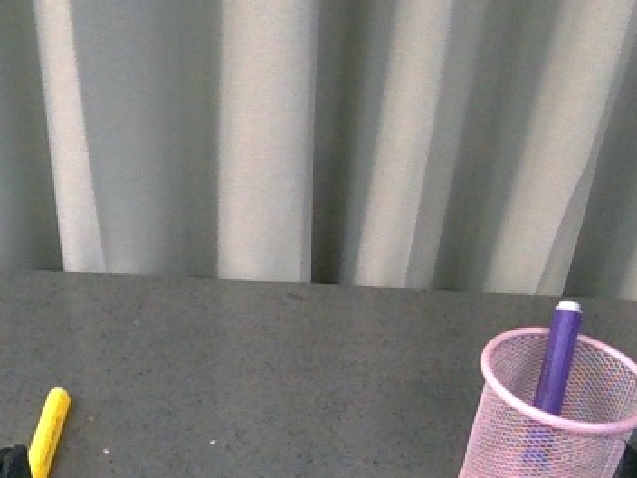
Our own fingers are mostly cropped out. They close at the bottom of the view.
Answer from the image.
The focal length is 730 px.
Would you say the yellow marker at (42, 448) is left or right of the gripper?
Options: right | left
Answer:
left
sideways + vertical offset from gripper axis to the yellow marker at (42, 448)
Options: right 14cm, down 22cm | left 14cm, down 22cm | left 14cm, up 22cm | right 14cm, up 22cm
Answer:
left 14cm, down 22cm
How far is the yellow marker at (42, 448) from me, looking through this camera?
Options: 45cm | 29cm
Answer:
45cm
